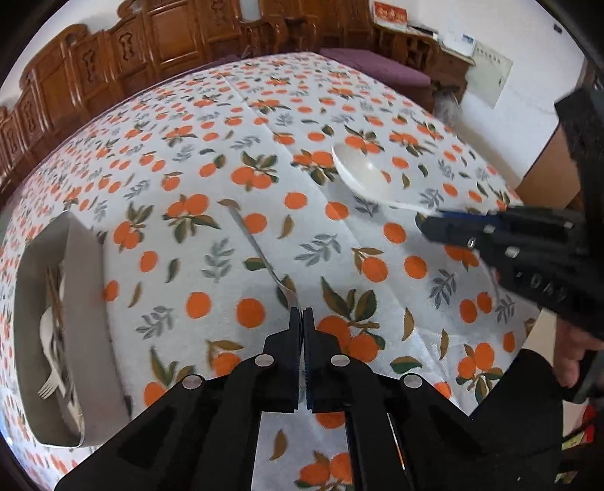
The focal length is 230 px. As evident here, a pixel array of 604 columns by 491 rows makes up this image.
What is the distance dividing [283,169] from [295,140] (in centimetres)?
5.4

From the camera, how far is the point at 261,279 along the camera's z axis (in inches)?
6.62

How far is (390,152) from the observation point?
247 mm

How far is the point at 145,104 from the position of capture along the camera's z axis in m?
0.351

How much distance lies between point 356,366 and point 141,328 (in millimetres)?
163

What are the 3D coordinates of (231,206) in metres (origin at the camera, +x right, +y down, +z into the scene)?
(-0.063, -0.046, 0.200)

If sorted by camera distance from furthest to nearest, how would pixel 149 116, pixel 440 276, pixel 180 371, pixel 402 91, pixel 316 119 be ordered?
pixel 402 91
pixel 149 116
pixel 316 119
pixel 440 276
pixel 180 371

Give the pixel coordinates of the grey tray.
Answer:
(85,286)

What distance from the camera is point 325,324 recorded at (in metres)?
0.154

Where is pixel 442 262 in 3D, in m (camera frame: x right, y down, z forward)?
(0.124, 0.005, 0.178)

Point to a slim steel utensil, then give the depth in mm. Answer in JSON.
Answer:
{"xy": [251, 241], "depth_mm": 183}

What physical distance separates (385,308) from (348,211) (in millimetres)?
90

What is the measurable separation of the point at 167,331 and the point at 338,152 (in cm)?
18.8

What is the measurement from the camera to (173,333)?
14.6 cm

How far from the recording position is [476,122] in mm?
1081

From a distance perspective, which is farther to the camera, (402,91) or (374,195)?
(402,91)

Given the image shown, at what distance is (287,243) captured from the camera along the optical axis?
183mm

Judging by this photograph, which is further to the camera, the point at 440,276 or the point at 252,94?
the point at 252,94

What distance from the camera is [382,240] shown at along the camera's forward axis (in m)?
0.186
